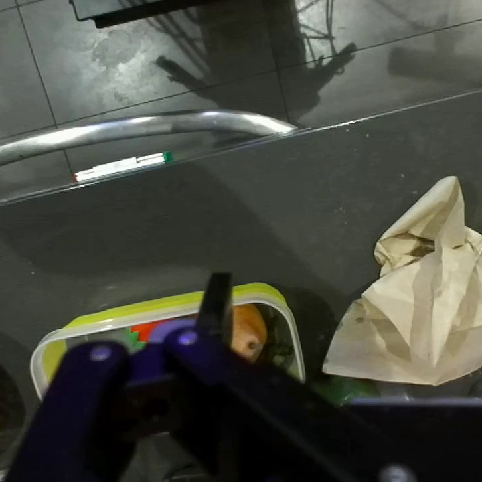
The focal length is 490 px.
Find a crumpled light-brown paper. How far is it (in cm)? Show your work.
Position in the image: (424, 314)
Opposite edges: (400, 216), (415, 383)
Apparent size = √((415 - 400)² + (383 - 216)²) = 168 px
Actual size ≈ 14.8 cm
Distance = focal length × actual size / apparent size = 490 × 14.8 / 168 = 43.2 cm
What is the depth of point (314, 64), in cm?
127.3
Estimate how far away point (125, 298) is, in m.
0.487
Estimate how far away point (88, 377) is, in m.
0.099
